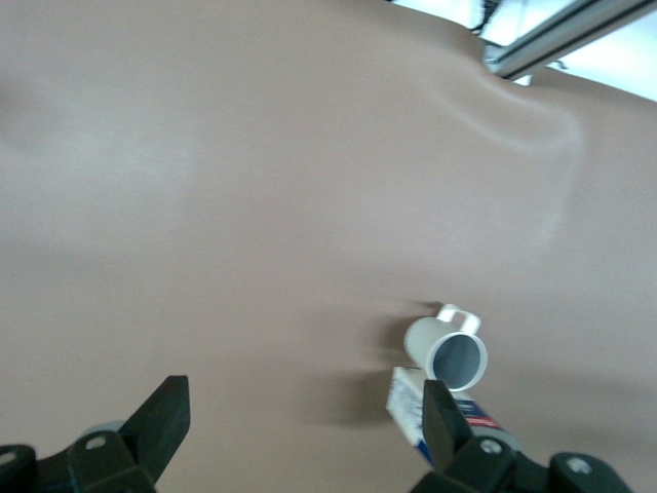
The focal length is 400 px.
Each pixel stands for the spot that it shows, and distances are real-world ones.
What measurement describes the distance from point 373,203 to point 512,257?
0.251 metres

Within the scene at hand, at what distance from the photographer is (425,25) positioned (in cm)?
58.3

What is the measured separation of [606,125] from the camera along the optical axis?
0.651 m

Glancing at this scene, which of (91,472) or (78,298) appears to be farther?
(78,298)

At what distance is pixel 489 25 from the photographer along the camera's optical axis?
0.596m

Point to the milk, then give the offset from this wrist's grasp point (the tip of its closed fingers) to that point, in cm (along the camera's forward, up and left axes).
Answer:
[411, 406], offset (39.3, -15.6, -12.2)

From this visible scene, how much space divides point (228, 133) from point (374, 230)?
251mm

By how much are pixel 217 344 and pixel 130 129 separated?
0.317m

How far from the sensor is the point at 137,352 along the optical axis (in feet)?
1.823

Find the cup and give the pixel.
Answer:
(452, 350)

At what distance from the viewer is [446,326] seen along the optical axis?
0.569 meters

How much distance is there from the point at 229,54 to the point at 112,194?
0.246 meters

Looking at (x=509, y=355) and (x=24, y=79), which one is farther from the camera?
(x=509, y=355)

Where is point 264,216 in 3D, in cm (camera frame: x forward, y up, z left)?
(56.9, 5.0, 9.6)

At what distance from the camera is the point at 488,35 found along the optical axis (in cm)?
59.8

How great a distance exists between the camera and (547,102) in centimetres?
62.9

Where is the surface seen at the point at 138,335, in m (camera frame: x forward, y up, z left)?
(0.554, -0.118, 0.271)

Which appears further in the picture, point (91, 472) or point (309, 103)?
point (309, 103)

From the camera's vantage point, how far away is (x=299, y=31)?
55.2cm
